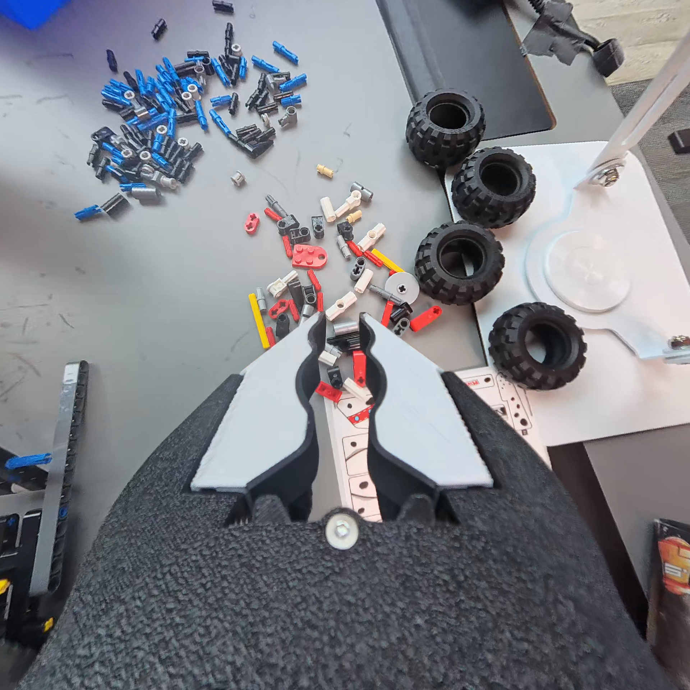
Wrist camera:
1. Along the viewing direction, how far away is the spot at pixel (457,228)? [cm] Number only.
18.6
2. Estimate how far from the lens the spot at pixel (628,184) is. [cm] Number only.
23.0
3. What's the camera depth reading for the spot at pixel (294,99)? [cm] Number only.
22.7
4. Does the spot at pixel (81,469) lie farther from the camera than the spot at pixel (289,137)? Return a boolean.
false
